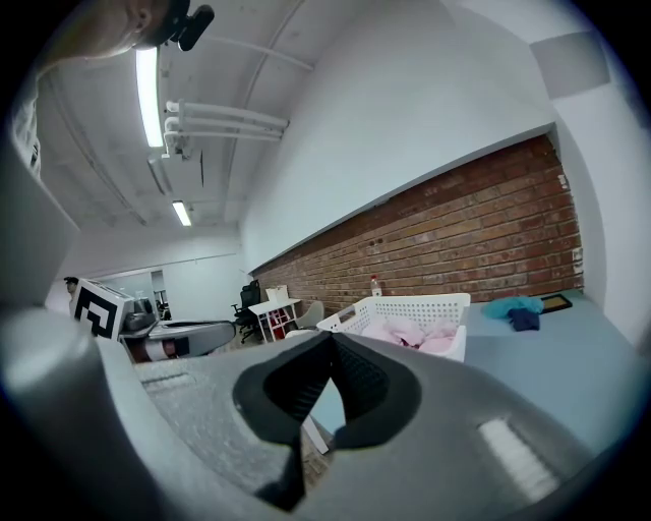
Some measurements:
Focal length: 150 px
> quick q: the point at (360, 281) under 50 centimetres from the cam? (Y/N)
N
